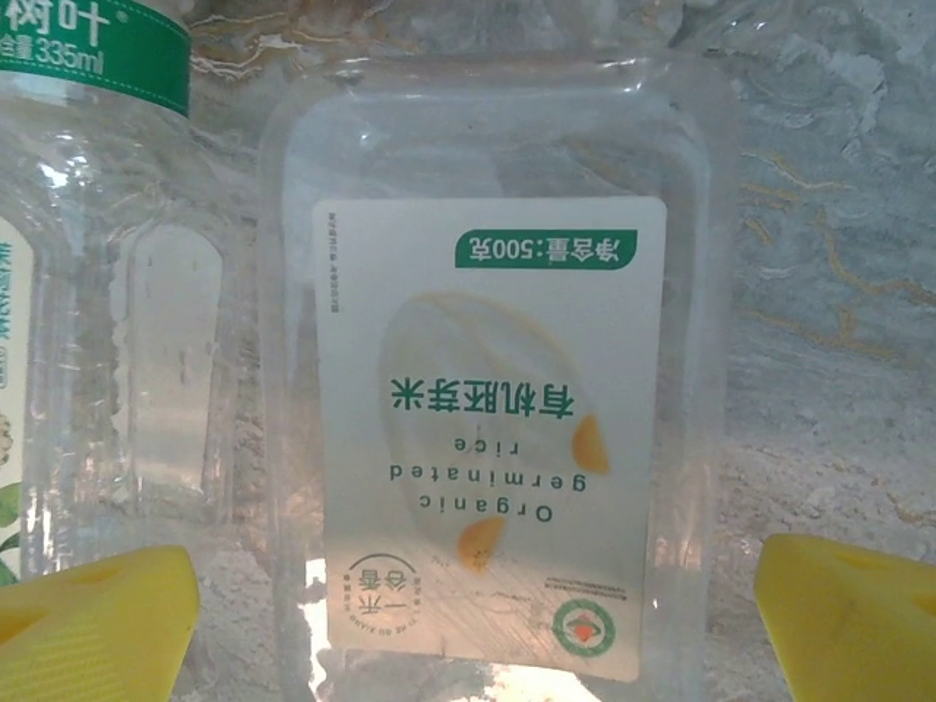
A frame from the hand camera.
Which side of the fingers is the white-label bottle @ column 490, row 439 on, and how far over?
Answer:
Right: 4 millimetres.
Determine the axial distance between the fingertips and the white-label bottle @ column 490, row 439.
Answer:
54 millimetres.
